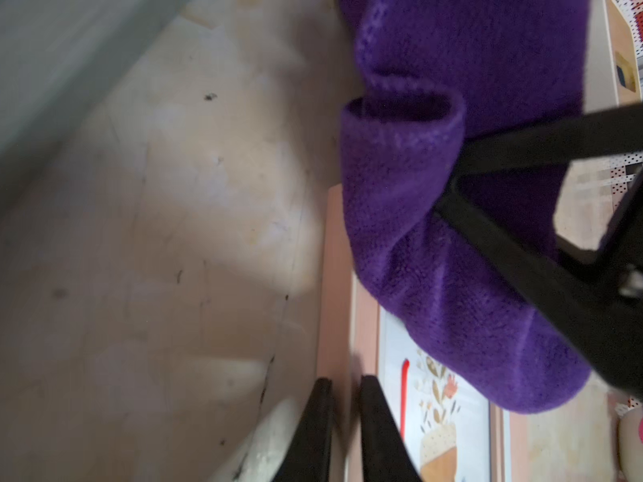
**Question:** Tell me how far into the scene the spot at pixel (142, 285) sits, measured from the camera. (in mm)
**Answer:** Approx. 78 mm.

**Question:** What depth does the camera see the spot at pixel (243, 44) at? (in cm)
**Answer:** Approx. 9.6 cm.

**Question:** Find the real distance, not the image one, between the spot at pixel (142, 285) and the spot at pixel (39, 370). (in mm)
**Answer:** Approx. 25 mm.

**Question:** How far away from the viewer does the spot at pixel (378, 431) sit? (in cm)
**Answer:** Approx. 6.8 cm.

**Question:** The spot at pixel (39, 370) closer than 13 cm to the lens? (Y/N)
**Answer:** Y.

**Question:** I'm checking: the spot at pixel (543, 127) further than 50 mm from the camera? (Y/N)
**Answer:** Y.

